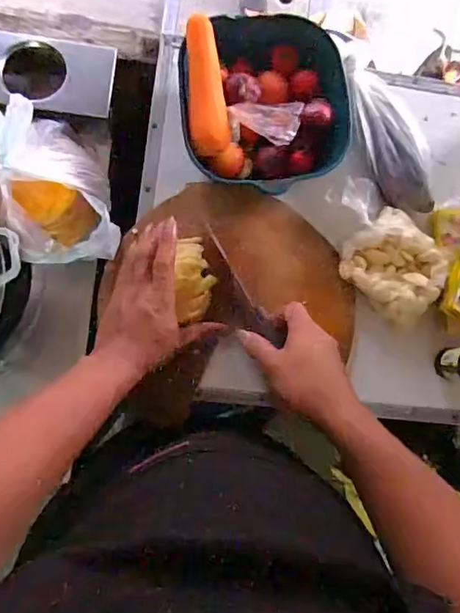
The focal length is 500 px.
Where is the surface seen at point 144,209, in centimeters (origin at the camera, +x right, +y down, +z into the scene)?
(-11.3, -12.9, 66.3)

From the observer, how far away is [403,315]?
0.645 m

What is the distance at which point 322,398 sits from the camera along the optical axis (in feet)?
1.591

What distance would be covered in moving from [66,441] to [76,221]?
0.289 metres

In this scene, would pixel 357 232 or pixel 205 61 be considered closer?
pixel 205 61

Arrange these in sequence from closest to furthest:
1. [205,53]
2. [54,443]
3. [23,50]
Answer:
[54,443]
[205,53]
[23,50]

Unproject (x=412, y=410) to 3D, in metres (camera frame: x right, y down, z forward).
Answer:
(0.254, 0.144, 0.700)

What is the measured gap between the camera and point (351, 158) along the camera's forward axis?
2.187 ft

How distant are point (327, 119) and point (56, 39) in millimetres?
375

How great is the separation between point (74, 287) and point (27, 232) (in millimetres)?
96

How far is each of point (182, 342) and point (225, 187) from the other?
20.5 centimetres

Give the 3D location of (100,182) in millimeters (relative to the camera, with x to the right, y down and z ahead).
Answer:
(-173, -166, 673)

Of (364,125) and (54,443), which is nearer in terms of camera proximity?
(54,443)

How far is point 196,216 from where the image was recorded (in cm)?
63.8

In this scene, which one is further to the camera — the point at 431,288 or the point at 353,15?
the point at 353,15

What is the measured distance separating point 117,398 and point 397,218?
426 millimetres

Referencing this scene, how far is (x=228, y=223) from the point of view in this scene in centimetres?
64.2

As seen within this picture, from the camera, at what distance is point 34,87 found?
2.158 feet

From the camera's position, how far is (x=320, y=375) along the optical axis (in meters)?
0.500

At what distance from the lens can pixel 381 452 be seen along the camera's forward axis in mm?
447

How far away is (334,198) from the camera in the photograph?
0.673 meters

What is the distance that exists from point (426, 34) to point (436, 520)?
2.325 m

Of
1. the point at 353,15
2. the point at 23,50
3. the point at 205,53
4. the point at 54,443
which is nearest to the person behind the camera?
the point at 54,443
